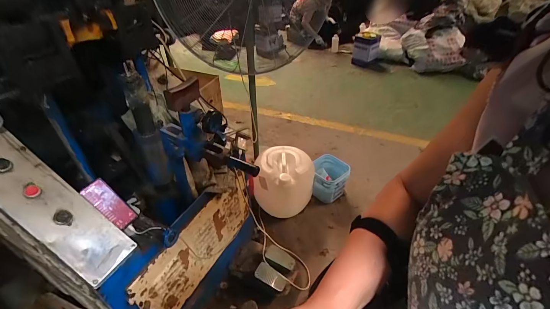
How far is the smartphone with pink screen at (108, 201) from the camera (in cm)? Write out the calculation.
Edges: (89, 185), (130, 224)
Real size ≈ 16.2 cm
Apparent size = √((130 - 89)² + (224 - 185)²) = 57 px
Focal length ≈ 270 px
Depth = focal length · real size / apparent size = 270 · 16.2 / 57 = 76.7 cm
